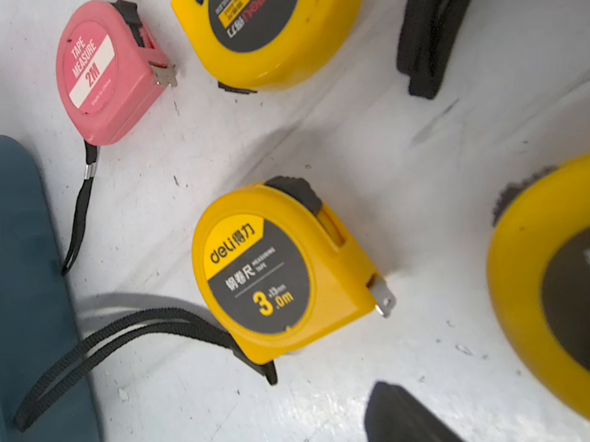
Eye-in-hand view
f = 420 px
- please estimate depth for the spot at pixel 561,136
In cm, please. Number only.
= 13.1
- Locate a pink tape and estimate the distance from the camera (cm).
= 106,77, 17.5 cm
